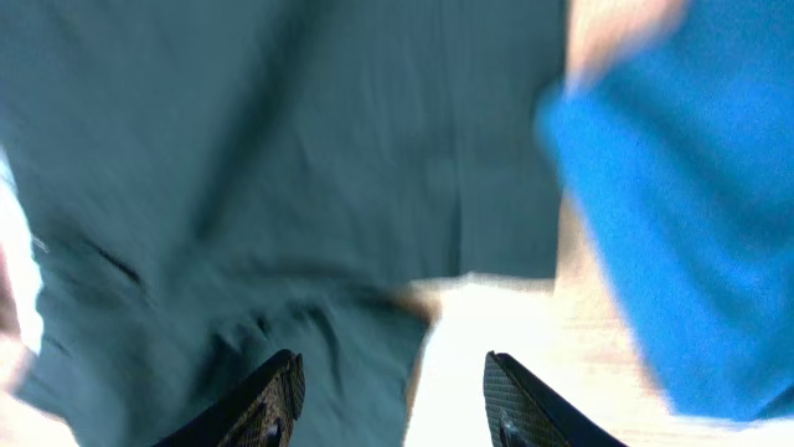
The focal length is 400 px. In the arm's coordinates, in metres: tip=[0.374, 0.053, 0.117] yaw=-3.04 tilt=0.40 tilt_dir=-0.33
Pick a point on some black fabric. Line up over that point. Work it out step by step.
Black fabric: at (277, 159)
Spot straight below the gripper: (484, 227)
Error right in the picture ~ -0.133 m
Error up in the picture ~ 0.030 m
Picture right, in the arm's axes = (cos(yaw), sin(yaw)) = (cos(-3.04), sin(-3.04)) = (-0.995, -0.101)
Picture up, in the arm's axes = (-sin(yaw), cos(yaw)) = (0.101, -0.995)
Move = error right * picture right + error up * picture up = -0.133 * (-0.995, -0.101) + 0.030 * (0.101, -0.995) = (0.135, -0.016) m
Target = tip + move = (0.374, 0.053) + (0.135, -0.016) = (0.509, 0.037) m
Length of the move = sqrt(0.135**2 + (-0.016)**2) = 0.136 m
Lined up before moving (within 0.02 m)? 0.136 >= 0.02, so no
